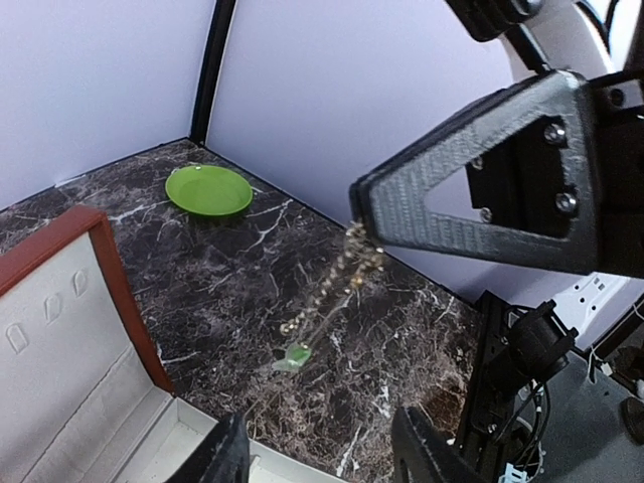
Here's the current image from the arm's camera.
(1) Could you estimate how far pixel [229, 298] is from the camera, in millimeters? Reply in plain English.
Solution: Approximately 426 mm.
(2) I want to know how far pixel [463, 58] is from the camera. Use millimeters. Reply in plain English.
Solution: Approximately 461 mm.
(3) Need the closer of pixel [412, 107] and pixel [377, 193] to the camera. Reply in plain English.
Solution: I'd say pixel [377, 193].
(4) How far into the scene is pixel [174, 361], counting from the camera, in millimeters? Reply in plain English.
Solution: It's about 336 mm away.
